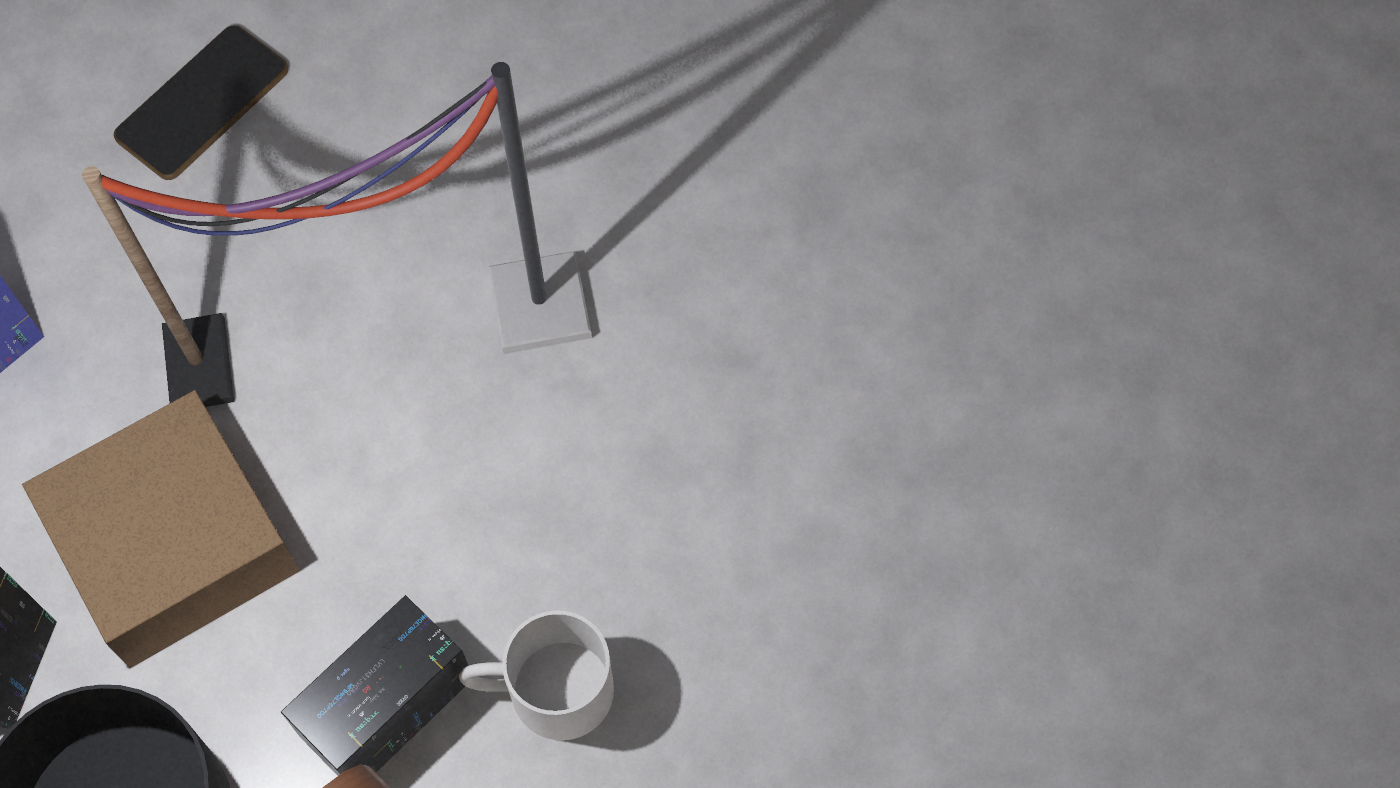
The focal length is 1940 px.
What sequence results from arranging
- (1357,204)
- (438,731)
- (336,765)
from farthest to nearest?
(1357,204) > (438,731) > (336,765)

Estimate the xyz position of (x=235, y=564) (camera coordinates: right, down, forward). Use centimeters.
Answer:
(-36.3, 13.3, 151.8)

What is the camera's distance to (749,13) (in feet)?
5.940

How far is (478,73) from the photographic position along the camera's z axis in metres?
1.784

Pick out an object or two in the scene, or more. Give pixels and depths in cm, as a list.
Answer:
- phone (200, 102): 176.2 cm
- mug (552, 675): 155.2 cm

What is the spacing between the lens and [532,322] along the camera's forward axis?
1.665 meters

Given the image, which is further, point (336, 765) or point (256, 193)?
point (256, 193)

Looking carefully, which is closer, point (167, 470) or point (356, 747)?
point (356, 747)

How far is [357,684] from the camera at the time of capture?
1470 mm

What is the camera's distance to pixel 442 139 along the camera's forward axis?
69.12 inches

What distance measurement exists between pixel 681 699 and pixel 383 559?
0.891 feet

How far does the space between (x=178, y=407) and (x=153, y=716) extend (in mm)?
247

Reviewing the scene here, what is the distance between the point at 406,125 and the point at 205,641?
0.502 m

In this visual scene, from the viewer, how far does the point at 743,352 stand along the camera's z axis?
1671mm

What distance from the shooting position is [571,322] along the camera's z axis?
5.464 ft

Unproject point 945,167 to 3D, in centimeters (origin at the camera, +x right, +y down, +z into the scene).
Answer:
(22.0, -20.3, 174.4)

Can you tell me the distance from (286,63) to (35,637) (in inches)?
22.46

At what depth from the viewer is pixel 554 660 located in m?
1.557
